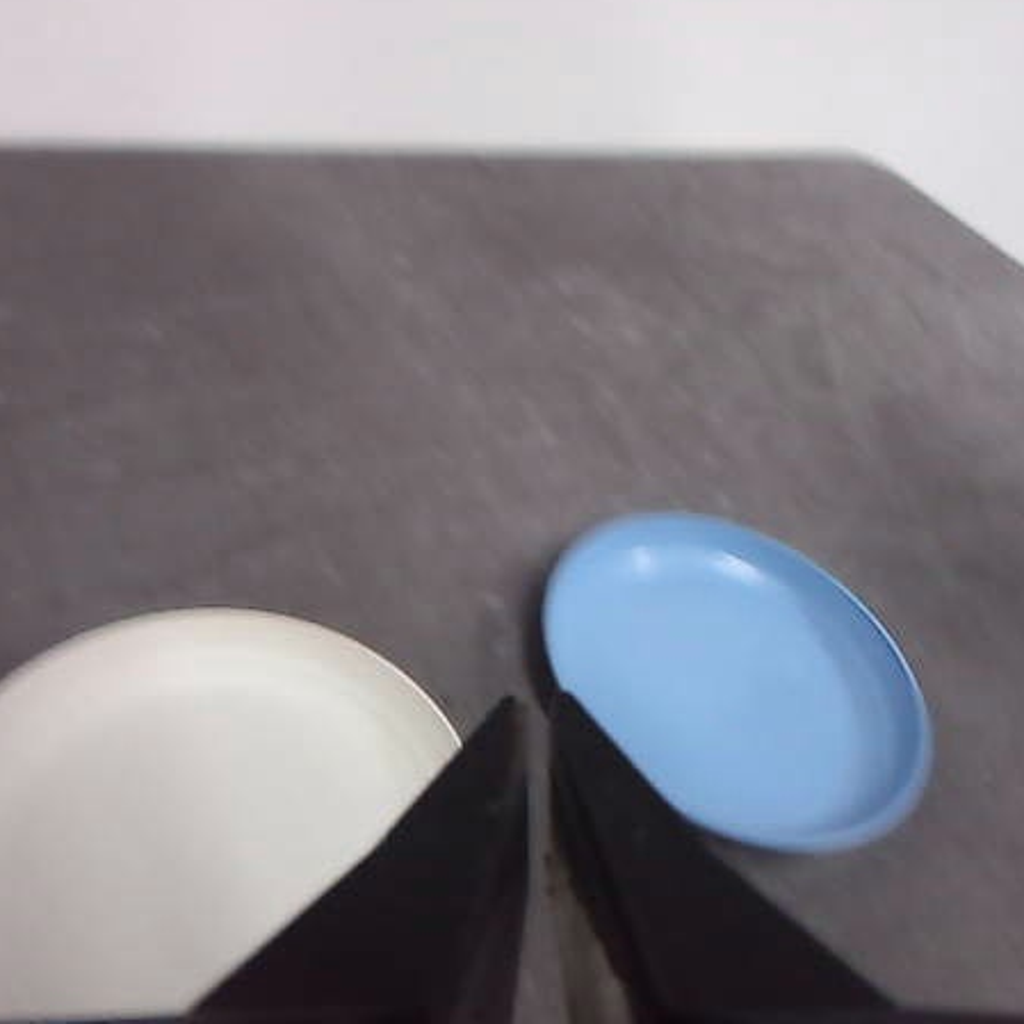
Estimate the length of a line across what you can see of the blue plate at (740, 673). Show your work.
Real span ≈ 20.1 cm
Edges: (594, 532), (891, 829)
Apparent span = sqrt((891 - 594)^2 + (829 - 532)^2) = 420 px
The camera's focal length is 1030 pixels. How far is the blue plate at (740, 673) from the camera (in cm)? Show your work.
Distance from the camera = focal length * real span / apparent span = 1030 * 20.1 / 420 = 49.3 cm
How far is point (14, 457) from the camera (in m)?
0.510
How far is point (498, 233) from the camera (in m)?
0.826
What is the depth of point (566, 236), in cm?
85.6
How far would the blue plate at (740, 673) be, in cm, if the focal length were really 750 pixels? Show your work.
Distance from the camera = focal length * real span / apparent span = 750 * 20.1 / 420 = 35.9 cm
